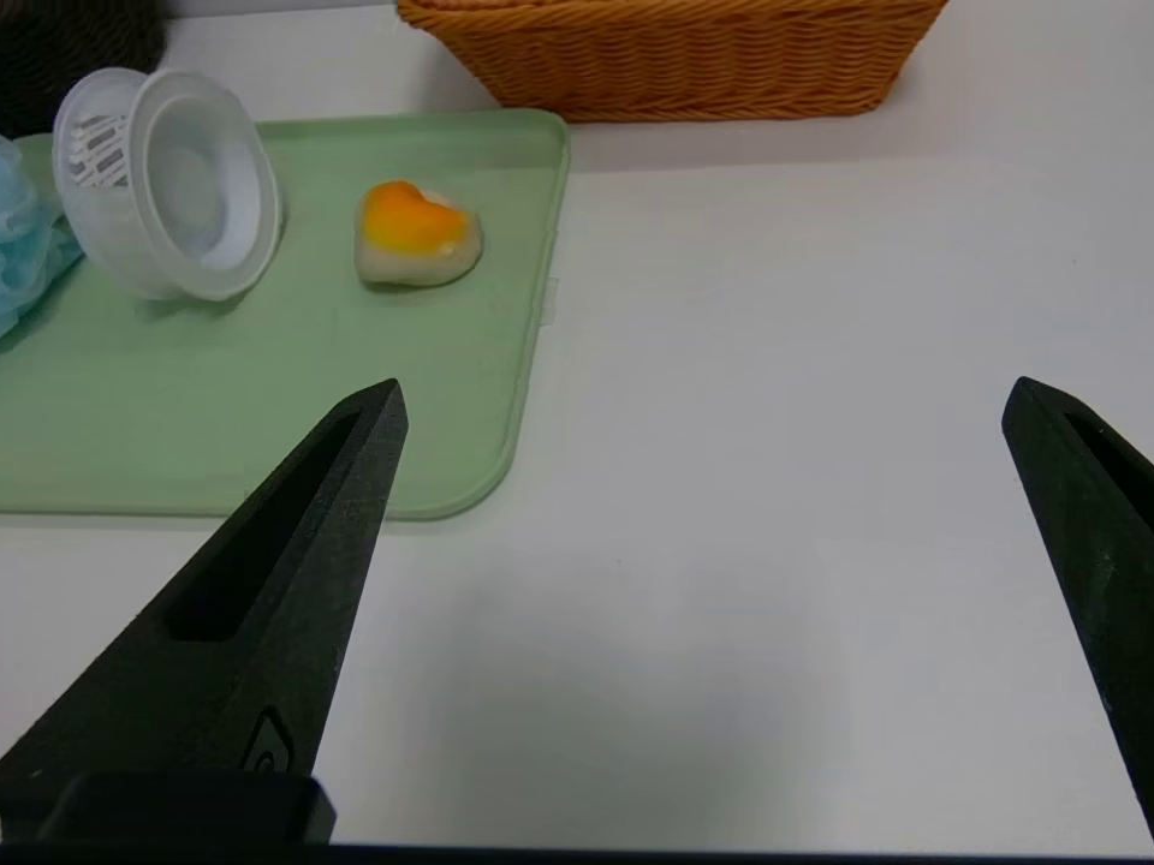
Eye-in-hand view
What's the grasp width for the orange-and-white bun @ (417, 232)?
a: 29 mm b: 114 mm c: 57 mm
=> c
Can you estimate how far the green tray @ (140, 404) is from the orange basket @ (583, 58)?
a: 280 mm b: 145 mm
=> a
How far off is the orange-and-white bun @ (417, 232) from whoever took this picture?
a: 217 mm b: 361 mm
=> b
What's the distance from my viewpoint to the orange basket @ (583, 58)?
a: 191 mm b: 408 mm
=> b
